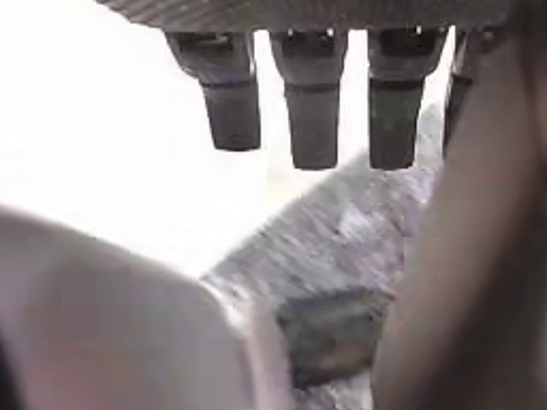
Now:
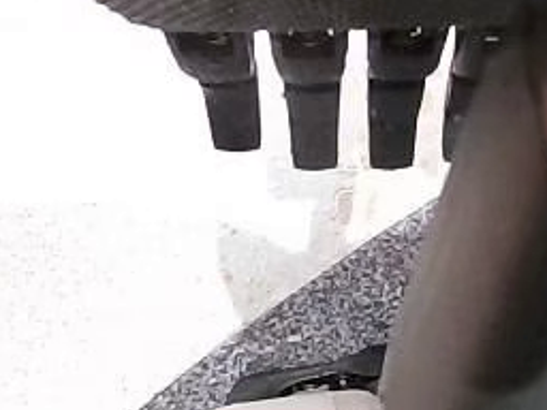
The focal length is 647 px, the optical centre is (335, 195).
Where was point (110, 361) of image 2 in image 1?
hidden
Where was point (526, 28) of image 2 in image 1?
on the gripper
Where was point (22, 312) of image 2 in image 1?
out of view
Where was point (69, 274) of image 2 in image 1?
hidden
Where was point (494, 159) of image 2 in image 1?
on the gripper
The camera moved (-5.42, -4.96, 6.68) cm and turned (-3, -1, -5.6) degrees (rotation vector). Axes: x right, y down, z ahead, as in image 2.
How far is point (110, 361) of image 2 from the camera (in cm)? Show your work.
In image 1: hidden, so can't triangulate
Depth ~ 44.3 cm
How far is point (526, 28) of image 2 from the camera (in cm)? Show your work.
In image 1: it moves with the camera, so can't triangulate
Depth ~ 6.0 cm
